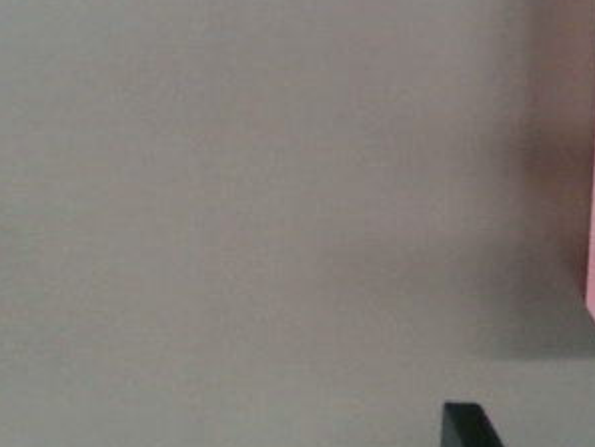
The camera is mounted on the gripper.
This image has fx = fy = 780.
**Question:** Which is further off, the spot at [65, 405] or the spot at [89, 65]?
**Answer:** The spot at [65, 405]

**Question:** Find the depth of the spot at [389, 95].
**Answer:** 52.7 cm

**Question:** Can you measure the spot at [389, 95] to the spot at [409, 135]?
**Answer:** 3.2 cm

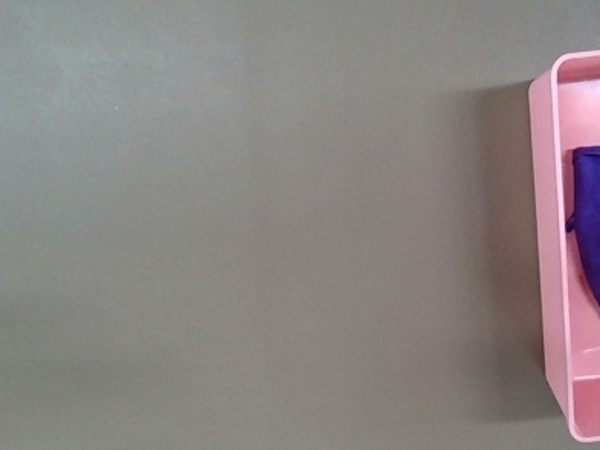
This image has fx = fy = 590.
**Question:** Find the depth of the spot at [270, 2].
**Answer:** 54.4 cm

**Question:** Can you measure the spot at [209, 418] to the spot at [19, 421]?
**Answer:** 20.1 cm

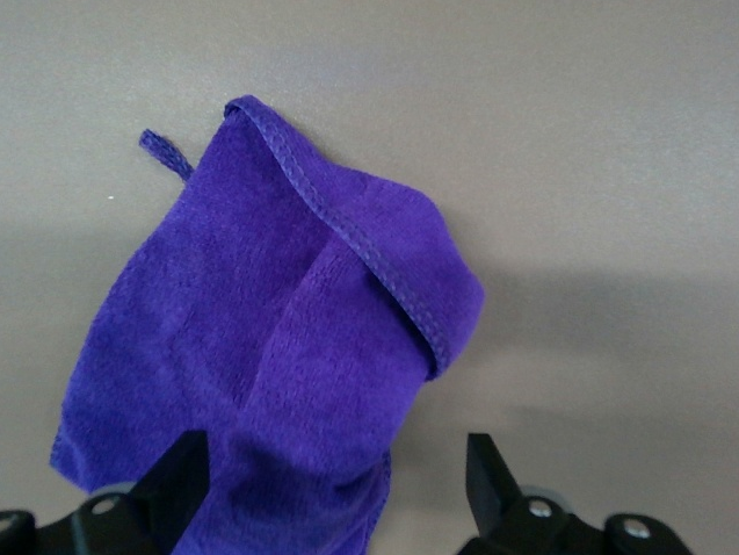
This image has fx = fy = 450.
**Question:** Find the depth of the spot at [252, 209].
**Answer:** 15.6 cm

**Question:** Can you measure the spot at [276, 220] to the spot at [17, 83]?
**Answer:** 12.0 cm

